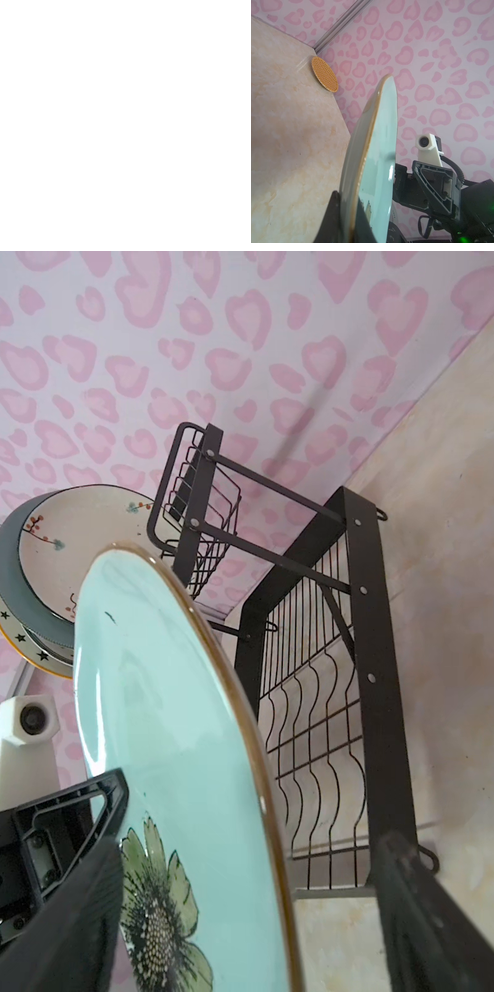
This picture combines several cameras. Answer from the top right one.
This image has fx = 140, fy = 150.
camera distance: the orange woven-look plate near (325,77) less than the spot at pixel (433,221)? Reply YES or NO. NO
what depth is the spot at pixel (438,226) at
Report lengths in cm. 28.9 centimetres
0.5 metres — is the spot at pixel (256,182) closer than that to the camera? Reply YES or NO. YES
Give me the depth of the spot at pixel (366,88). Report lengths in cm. 67.9 centimetres
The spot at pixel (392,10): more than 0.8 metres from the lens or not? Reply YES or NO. NO
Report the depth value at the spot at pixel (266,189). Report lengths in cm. 23.9 centimetres
